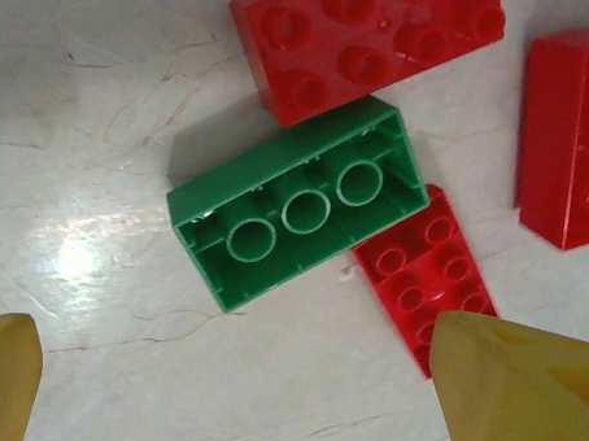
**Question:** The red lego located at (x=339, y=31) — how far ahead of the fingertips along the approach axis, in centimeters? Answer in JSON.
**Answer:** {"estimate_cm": 5.4}

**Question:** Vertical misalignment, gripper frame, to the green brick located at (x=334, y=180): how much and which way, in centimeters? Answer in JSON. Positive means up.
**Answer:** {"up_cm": 0.6}

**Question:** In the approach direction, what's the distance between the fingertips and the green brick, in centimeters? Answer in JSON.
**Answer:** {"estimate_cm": 4.7}

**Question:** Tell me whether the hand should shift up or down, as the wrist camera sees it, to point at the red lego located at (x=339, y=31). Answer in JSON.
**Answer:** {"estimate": "up"}

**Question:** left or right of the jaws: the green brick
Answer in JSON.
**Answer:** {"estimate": "right"}

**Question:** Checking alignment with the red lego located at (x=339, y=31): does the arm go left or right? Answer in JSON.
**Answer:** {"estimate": "right"}

